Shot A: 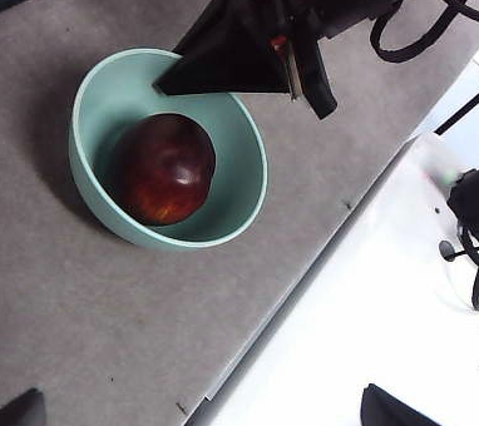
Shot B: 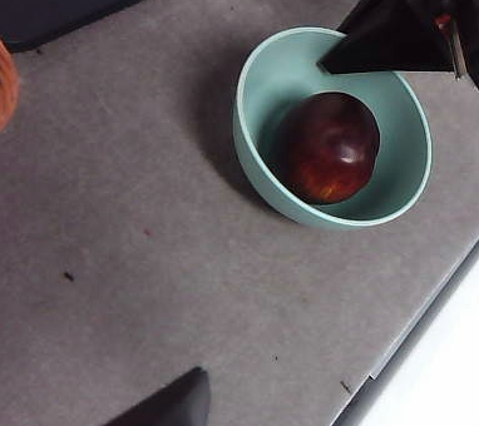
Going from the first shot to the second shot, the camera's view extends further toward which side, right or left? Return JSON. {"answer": "left"}
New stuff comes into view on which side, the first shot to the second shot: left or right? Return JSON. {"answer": "left"}
